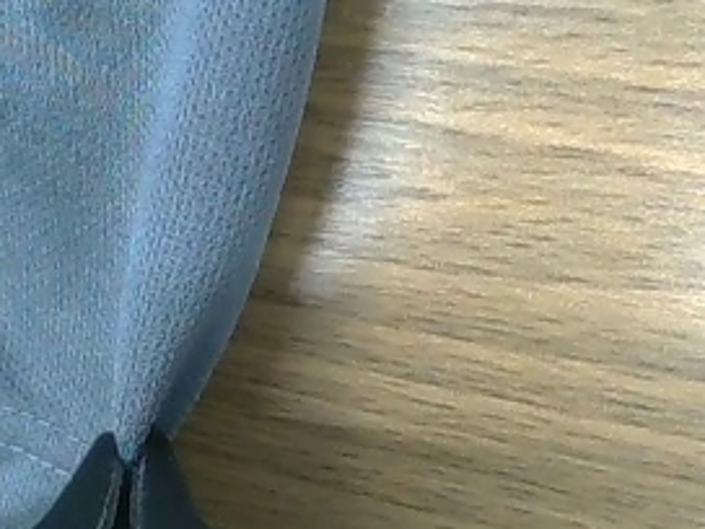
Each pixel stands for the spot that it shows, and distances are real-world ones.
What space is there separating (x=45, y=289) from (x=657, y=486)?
0.309 ft

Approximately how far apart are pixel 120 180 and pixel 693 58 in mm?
78

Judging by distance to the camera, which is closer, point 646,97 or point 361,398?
point 646,97

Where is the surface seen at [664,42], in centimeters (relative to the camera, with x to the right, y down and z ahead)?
(3.6, -2.6, 12.9)

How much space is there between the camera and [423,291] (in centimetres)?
14.5

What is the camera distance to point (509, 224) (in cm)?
13.9

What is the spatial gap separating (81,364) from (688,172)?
92 mm

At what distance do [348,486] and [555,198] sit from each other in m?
0.053

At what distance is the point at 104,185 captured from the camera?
151mm

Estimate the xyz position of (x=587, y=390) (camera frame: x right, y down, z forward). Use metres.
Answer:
(0.031, 0.017, 0.142)

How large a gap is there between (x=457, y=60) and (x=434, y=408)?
0.159ft

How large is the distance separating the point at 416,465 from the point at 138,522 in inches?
2.25

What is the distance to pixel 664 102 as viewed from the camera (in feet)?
0.430

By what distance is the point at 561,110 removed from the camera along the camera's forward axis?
134mm

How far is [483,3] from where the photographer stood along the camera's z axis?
0.133 metres

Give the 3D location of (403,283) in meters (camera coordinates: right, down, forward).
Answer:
(0.007, 0.003, 0.145)

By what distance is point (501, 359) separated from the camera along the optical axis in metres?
0.145

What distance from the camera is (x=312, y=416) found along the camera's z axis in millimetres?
155

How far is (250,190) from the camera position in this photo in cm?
13.7
